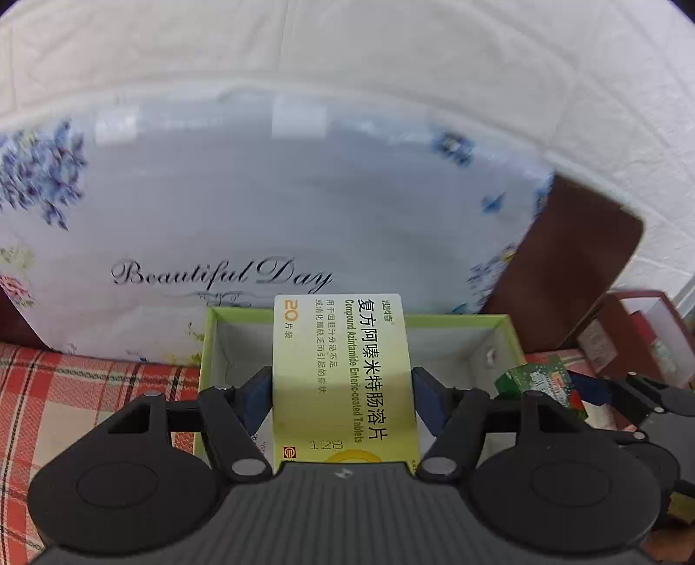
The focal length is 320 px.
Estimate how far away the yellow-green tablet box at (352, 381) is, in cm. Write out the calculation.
Physical size ≈ 6.1 cm
Edges: (273, 381), (411, 381)
Size in the image = 411 - 273 = 138 px
Distance from the camera = focal length · physical size / size in the image = 320 · 6.1 / 138 = 14.1 cm
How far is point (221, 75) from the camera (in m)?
0.14
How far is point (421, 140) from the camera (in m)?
0.17
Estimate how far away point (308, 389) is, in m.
0.13
